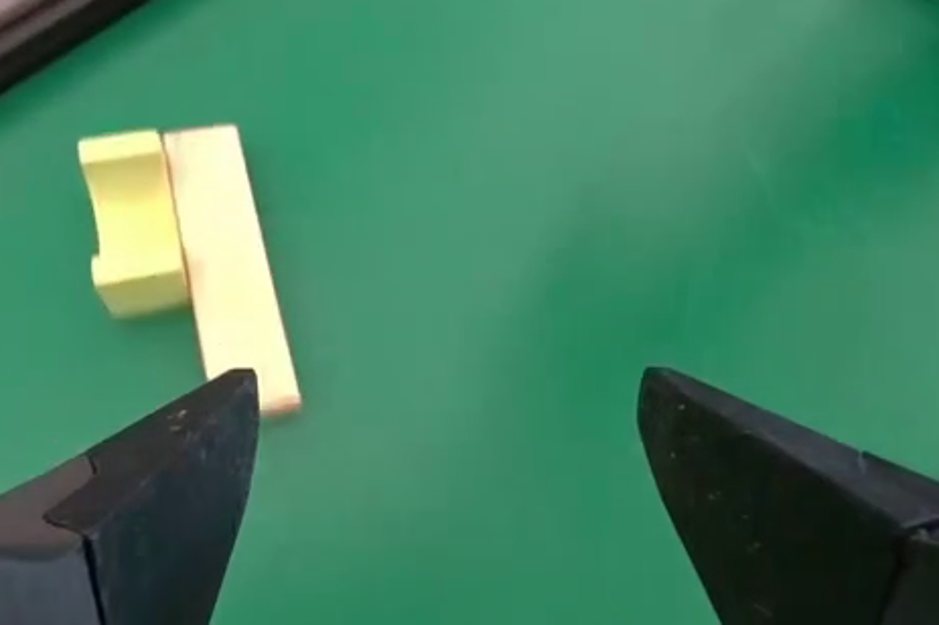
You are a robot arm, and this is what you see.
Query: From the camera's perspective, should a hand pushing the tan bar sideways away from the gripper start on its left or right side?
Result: right
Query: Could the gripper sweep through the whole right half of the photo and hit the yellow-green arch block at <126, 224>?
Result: no
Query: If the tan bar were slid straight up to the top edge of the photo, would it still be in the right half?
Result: no
